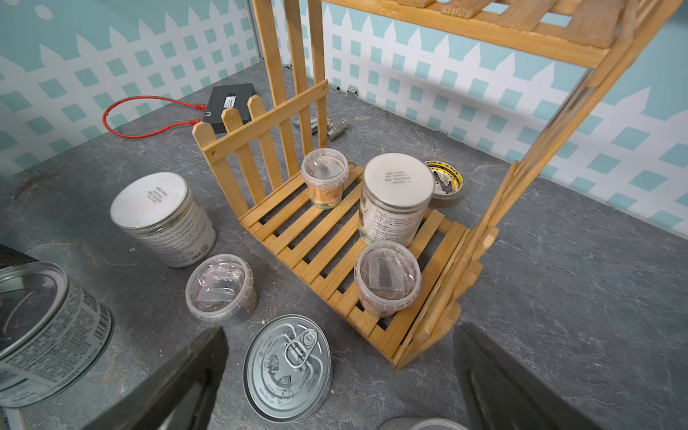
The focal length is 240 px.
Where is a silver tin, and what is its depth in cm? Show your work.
Position in the image: (287, 363)
Opposite edges: (243, 368), (331, 368)
Apparent size = 331 - 243 = 88 px
Real size ≈ 7.6 cm
Distance = focal length * real size / apparent size = 240 * 7.6 / 88 = 20.7 cm
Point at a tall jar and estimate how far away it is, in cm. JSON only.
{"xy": [397, 176], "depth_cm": 29.0}
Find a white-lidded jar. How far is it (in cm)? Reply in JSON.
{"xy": [156, 212], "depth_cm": 28.4}
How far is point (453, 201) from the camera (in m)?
0.41
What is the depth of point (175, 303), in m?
0.32
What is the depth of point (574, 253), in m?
0.37
